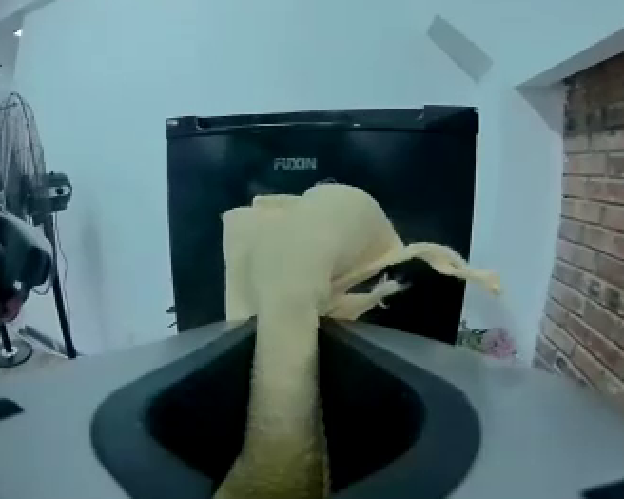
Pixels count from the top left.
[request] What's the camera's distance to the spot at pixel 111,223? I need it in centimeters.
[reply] 110.9 cm
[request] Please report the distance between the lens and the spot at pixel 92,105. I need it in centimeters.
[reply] 99.1 cm
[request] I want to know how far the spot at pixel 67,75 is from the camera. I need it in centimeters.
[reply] 97.1 cm
